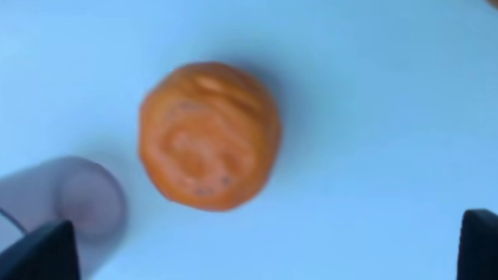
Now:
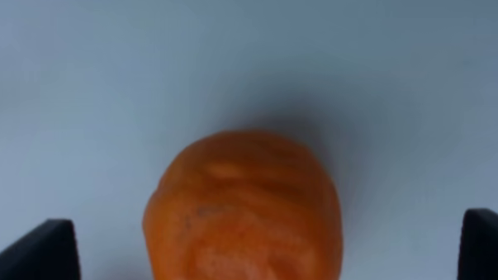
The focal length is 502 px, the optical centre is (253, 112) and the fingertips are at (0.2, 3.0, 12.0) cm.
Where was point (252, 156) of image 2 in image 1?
[232, 81]
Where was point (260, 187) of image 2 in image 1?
[230, 102]
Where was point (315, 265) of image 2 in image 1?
[252, 166]
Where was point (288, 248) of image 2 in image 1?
[238, 148]
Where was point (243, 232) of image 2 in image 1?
[210, 128]
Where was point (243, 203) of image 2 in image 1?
[216, 109]
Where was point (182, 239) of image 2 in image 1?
[166, 121]
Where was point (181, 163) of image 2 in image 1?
[179, 72]
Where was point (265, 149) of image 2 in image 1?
[242, 79]
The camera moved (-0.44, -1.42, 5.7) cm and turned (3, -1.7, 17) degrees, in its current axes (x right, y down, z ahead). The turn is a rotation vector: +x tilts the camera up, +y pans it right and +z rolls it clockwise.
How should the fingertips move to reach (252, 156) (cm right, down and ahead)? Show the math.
Match in image 1: (232, 81)
Lens distortion: small
Without the rotation = (232, 81) rotated by (-3, 1.7, -17) degrees = (242, 112)
Disparity in y = 112 - 156 = -44 px
Pixels from centre = 112 - 112 = 0 px
Depth = (focal length * move down - pixels from centre * move ahead) / disparity = (502 * (-1.42) - 0 * 5.7) / (-44) = (-712.84 - 0) / (-44) = -712.84 / (-44) = 16.2 cm
Right of the camera = (x - centre x) * depth / focal length = (252 - 253) * 16.2 / 502 = 0.0 cm
Down from the camera = (y - centre y) * depth / focal length = (156 - 112) * 16.2 / 502 = 1.4 cm
From the fingertips = (right, down, depth) - fingertips = (0.0, 1.4, 16.2) - (0.2, 3.0, 12.0) = (-0.2, -1.6, 4.2) cm
Between the fingers? no
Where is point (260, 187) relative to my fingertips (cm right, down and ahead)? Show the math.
Match in image 1: (230, 102)
Lens distortion: small
Without the rotation = (230, 102) rotated by (-3, 1.7, -17) degrees = (247, 133)
Disparity in y = 133 - 187 = -54 px
Pixels from centre = 133 - 112 = 21 px
Depth = (focal length * move down - pixels from centre * move ahead) / disparity = (502 * (-1.42) - 21 * 5.7) / (-54) = (-712.84 - 119.7) / (-54) = -832.54 / (-54) = 15.4 cm
Right of the camera = (x - centre x) * depth / focal length = (260 - 253) * 15.4 / 502 = 0.2 cm
Down from the camera = (y - centre y) * depth / focal length = (187 - 112) * 15.4 / 502 = 2.3 cm
From the fingertips = (right, down, depth) - fingertips = (0.2, 2.3, 15.4) - (0.2, 3.0, 12.0) = (0.0, -0.7, 3.4) cm
Between the fingers? no
